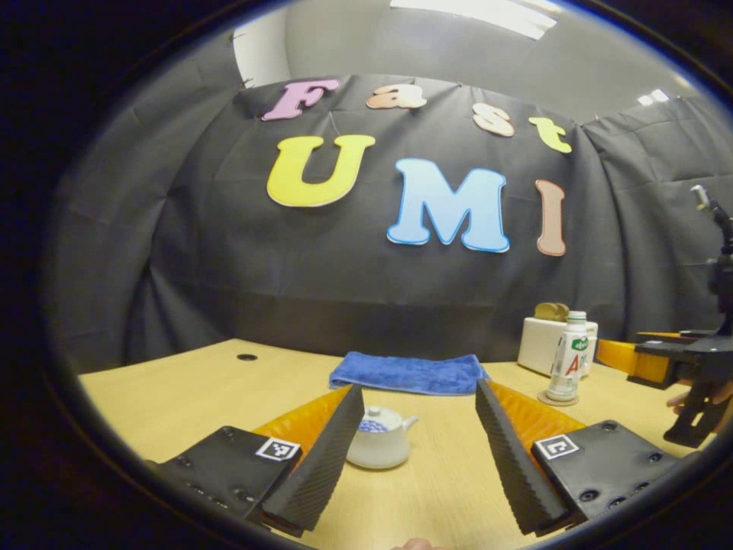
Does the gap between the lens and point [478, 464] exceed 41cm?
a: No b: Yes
a
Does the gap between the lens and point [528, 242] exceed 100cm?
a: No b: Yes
a
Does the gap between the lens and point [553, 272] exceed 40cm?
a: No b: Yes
b
